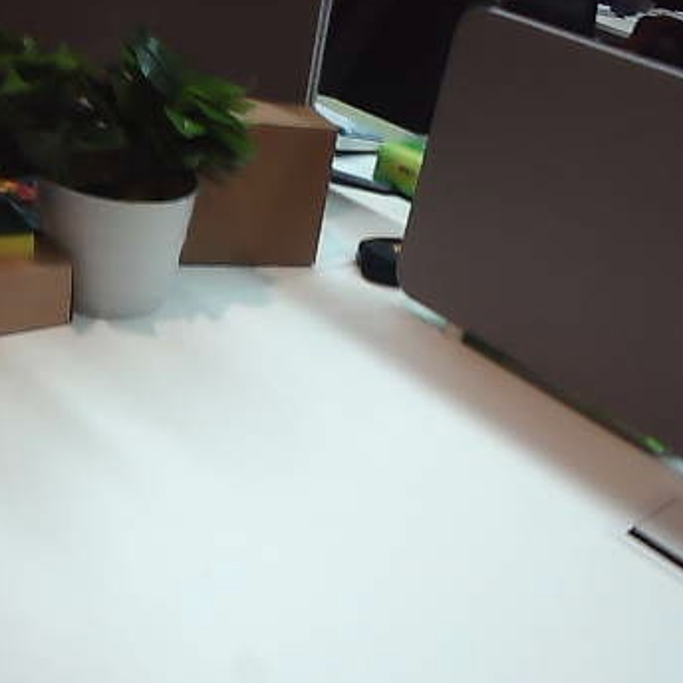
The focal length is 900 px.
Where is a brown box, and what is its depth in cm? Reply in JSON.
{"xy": [255, 219], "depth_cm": 104.6}
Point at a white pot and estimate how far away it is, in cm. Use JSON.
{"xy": [124, 245], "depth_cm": 86.1}
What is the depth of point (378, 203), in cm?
137.0
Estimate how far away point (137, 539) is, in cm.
65.1
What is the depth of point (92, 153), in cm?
83.5
